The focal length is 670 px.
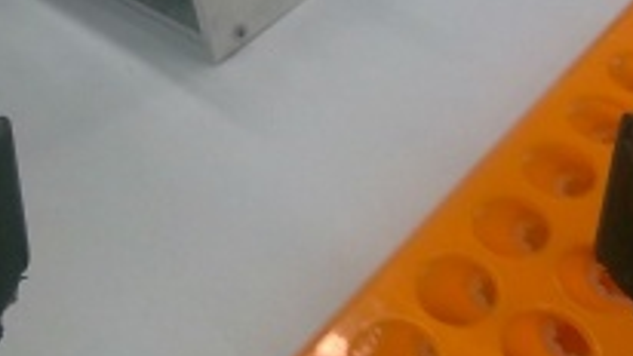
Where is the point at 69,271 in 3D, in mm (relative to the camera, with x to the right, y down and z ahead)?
(-86, 33, 227)

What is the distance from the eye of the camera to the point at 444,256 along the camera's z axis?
0.16 m

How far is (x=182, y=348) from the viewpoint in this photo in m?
0.20

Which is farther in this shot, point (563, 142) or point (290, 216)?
point (290, 216)

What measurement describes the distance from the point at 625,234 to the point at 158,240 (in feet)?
0.56

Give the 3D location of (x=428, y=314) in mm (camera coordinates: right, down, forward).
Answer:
(24, 30, 151)

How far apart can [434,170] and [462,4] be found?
9.8 cm

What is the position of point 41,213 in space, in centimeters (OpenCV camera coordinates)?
(-10.4, 1.3, 24.5)

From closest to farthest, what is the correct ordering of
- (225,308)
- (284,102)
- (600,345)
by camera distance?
(600,345), (225,308), (284,102)

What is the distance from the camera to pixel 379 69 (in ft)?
0.91

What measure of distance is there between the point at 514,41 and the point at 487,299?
0.16 metres

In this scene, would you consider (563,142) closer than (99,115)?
Yes

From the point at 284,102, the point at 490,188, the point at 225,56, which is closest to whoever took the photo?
the point at 490,188

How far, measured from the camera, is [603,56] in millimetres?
199

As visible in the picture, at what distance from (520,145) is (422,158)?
0.07 metres

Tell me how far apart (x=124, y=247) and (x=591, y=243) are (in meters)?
0.15

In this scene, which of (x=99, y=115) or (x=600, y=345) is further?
(x=99, y=115)

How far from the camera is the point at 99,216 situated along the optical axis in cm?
24.1

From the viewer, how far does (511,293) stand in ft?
0.50

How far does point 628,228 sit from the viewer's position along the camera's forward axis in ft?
0.30

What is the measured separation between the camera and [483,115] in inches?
10.12

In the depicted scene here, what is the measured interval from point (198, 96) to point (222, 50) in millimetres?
25

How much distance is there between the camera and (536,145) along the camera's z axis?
0.18m
